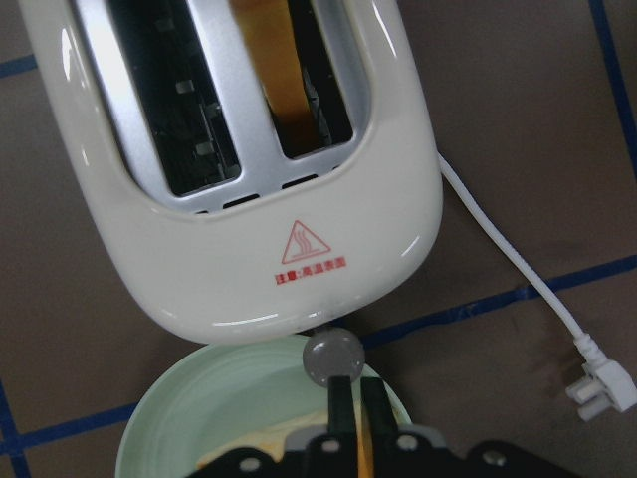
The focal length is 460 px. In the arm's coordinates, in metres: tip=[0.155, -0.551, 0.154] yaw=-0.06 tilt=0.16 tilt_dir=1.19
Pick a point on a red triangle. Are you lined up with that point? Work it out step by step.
Red triangle: pixel (306, 244)
Where the gripper would land: (327, 332)
Offset right in the image ≈ -0.015 m
Offset up in the image ≈ 0.056 m
Image right, in the arm's axes = (cos(yaw), sin(yaw)) = (cos(-0.06), sin(-0.06)) = (0.998, -0.060)
Image up, in the arm's axes = (-sin(yaw), cos(yaw)) = (0.060, 0.998)
Move = offset right * image right + offset up * image up = -0.015 * (0.998, -0.060) + 0.056 * (0.060, 0.998) = (-0.012, 0.057) m
New position = tip + move = (0.155, -0.551) + (-0.012, 0.057) = (0.143, -0.494) m
Length of the move = sqrt((-0.012)^2 + 0.057^2) = 0.058 m
Lined up (within 0.02 m)? 0.058 >= 0.02, so no
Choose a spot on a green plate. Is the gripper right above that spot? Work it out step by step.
Green plate: pixel (224, 392)
Where the gripper would land: (327, 332)
Offset right in the image ≈ -0.070 m
Offset up in the image ≈ -0.037 m
Image right, in the arm's axes = (cos(yaw), sin(yaw)) = (cos(-0.06), sin(-0.06)) = (0.998, -0.060)
Image up, in the arm's axes = (-sin(yaw), cos(yaw)) = (0.060, 0.998)
Move = offset right * image right + offset up * image up = -0.070 * (0.998, -0.060) + (-0.037) * (0.060, 0.998) = (-0.072, -0.033) m
New position = tip + move = (0.155, -0.551) + (-0.072, -0.033) = (0.083, -0.584) m
Length of the move = sqrt((-0.072)^2 + (-0.033)^2) = 0.079 m
Lined up (within 0.02 m)? 0.079 >= 0.02, so no
